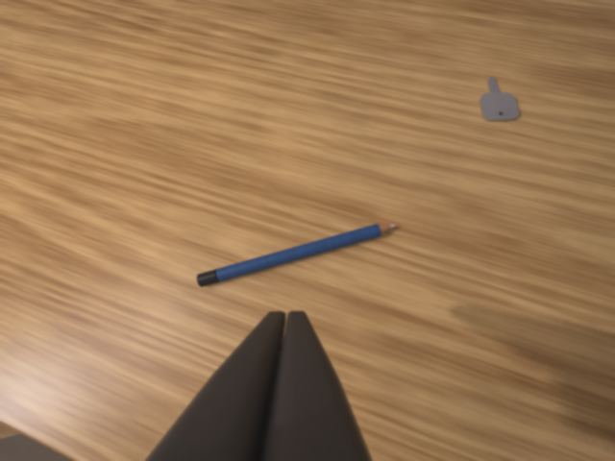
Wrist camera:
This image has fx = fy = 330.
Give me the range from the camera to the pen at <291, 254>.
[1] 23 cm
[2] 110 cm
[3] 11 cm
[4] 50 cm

[1]

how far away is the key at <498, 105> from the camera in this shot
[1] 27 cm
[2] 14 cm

[1]

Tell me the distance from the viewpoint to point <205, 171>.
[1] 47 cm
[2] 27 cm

[2]

